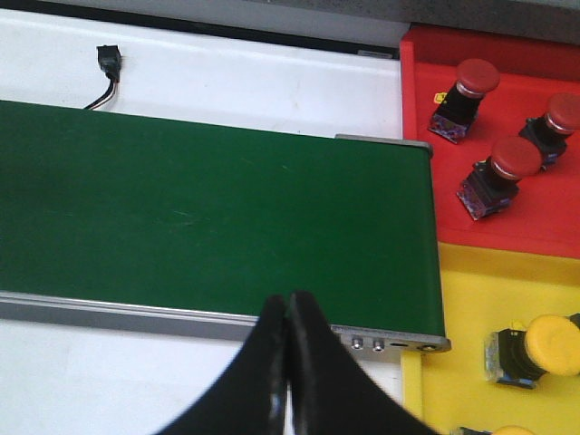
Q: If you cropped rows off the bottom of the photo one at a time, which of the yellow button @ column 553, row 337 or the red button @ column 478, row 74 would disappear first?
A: the yellow button
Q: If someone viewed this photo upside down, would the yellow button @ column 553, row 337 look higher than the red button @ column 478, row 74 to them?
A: yes
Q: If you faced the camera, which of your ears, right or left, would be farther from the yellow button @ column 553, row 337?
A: right
